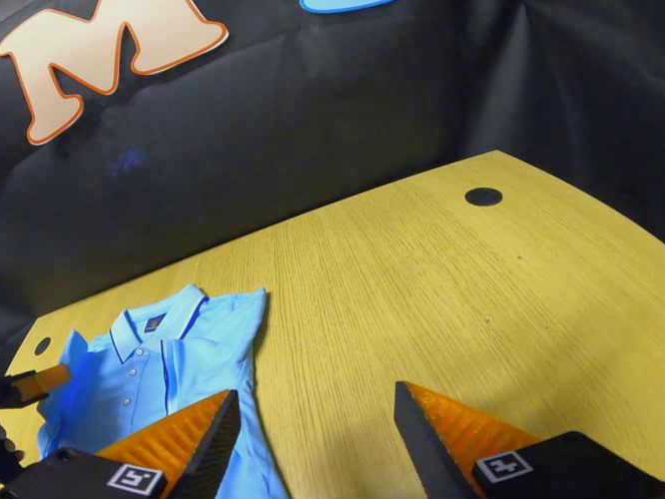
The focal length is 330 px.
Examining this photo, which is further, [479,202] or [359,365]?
[479,202]

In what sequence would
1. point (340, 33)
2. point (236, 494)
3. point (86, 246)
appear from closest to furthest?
point (236, 494) → point (340, 33) → point (86, 246)

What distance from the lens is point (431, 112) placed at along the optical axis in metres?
0.493

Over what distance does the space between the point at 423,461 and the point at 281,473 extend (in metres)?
0.149

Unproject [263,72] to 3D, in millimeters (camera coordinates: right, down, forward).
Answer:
(-93, -288, 386)

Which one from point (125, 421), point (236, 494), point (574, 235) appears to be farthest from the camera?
point (574, 235)

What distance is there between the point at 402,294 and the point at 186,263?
36.6cm

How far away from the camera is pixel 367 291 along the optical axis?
12.87 inches

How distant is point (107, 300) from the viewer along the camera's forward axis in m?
0.470

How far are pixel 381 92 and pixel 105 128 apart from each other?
42.8 centimetres

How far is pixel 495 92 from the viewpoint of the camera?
20.02 inches

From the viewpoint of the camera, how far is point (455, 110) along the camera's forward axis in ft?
1.657

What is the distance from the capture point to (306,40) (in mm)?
374

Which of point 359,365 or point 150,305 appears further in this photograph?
point 150,305

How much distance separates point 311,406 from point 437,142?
0.514m

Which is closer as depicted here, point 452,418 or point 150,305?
point 452,418

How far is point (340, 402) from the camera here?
22.6 cm

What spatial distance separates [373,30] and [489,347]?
505 millimetres

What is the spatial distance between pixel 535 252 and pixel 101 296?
0.686 metres

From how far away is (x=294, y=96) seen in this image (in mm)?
418

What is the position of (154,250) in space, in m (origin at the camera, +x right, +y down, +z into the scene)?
(-0.303, 0.000, 0.488)

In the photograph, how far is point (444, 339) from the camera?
0.249 metres

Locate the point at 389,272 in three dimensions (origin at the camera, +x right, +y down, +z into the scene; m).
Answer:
(0.061, 0.027, 0.341)
